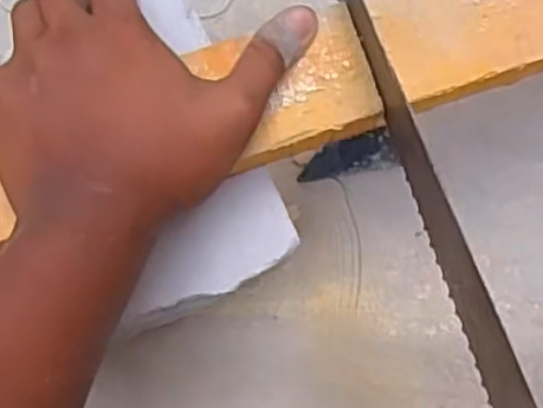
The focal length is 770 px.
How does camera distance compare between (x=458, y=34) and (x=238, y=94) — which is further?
(x=458, y=34)

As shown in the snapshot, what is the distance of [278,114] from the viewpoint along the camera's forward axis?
1.143ft

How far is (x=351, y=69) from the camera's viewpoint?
0.350 m

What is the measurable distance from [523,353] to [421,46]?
0.218 metres

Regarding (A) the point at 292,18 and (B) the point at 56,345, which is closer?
(B) the point at 56,345

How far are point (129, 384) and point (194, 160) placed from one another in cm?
19.5

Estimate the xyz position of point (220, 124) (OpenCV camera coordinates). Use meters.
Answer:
(-0.021, -0.032, 0.314)

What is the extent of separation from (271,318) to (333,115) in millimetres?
171

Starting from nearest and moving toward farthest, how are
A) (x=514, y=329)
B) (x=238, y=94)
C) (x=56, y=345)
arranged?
(x=56, y=345), (x=238, y=94), (x=514, y=329)

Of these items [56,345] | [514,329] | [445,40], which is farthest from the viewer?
[514,329]

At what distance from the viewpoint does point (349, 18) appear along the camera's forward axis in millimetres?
353

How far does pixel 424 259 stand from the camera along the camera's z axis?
47.6cm

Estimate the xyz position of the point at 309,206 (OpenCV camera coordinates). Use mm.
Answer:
(23, 1, 481)

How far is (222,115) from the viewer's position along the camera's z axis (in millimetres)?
315

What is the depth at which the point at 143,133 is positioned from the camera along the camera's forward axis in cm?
30.4

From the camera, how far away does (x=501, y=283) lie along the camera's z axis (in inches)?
18.71

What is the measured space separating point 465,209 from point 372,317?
0.087 metres

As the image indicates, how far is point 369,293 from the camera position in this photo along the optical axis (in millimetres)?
479

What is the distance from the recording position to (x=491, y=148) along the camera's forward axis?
478 millimetres

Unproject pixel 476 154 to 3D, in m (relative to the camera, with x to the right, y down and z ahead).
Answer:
(0.126, -0.031, 0.478)

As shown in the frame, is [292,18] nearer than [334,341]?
Yes

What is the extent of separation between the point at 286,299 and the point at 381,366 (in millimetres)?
69

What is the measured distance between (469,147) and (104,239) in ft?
0.891
